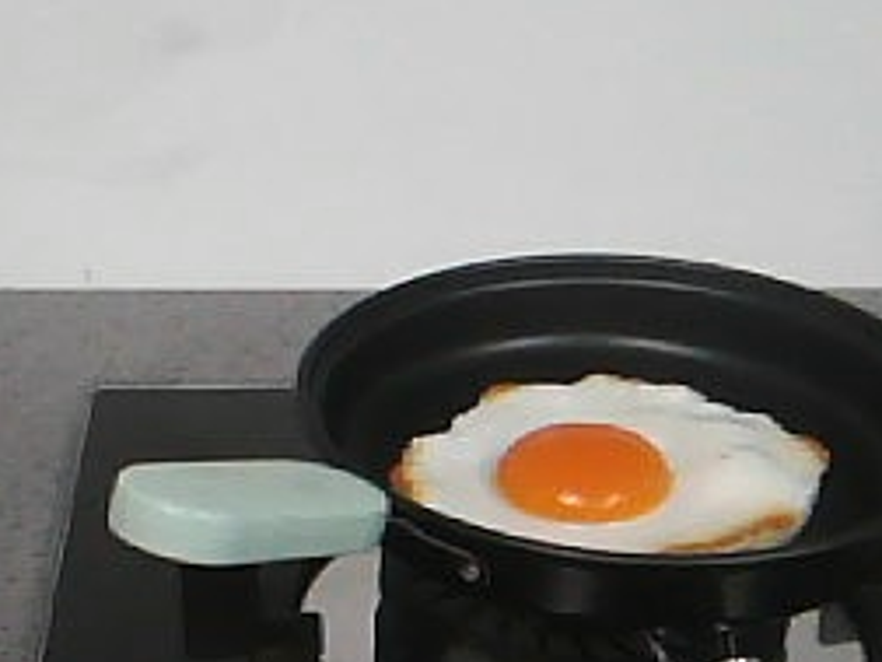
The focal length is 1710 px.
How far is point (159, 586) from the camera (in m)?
0.504
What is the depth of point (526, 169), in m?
0.688
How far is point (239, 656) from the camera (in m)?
0.473
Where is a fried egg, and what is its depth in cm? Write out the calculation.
Pixel: (610, 464)
Edge pixels: (427, 434), (815, 495)
Apparent span = √((815 - 427)² + (495 - 434)²) = 393 px
Real span ≈ 9.8 cm
Depth = focal length · real span / apparent span = 1710 · 9.8 / 393 = 42.6 cm
